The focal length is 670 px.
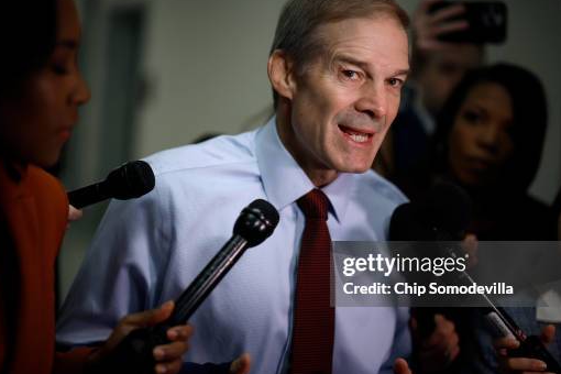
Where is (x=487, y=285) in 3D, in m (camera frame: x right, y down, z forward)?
(0.39, 0.18, 1.25)

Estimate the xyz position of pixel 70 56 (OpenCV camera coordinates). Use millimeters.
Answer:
(-261, -162, 830)

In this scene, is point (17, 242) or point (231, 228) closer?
point (17, 242)

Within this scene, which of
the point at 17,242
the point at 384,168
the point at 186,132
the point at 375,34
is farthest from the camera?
the point at 186,132

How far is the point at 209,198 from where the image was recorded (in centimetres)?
115

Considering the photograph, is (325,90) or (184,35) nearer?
(325,90)

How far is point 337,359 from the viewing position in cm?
118

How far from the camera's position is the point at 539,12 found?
229 cm

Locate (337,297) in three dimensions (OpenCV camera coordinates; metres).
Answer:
(0.10, 0.19, 1.16)

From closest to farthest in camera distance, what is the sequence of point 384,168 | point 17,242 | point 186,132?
point 17,242
point 384,168
point 186,132

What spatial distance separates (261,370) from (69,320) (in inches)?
12.9

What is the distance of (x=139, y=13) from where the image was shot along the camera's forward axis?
3.34m

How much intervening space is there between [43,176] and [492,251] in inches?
34.4

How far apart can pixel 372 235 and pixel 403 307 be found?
148mm

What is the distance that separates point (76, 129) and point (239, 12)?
0.97 metres

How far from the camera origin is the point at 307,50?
44.0 inches

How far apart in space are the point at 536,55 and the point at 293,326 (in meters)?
1.76

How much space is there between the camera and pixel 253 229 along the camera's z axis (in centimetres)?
84

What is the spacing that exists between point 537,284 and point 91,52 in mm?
2505

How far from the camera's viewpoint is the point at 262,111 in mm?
2350

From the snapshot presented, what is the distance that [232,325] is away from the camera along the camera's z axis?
1119mm

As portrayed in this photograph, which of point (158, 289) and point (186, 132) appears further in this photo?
point (186, 132)

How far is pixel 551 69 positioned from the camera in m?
2.46
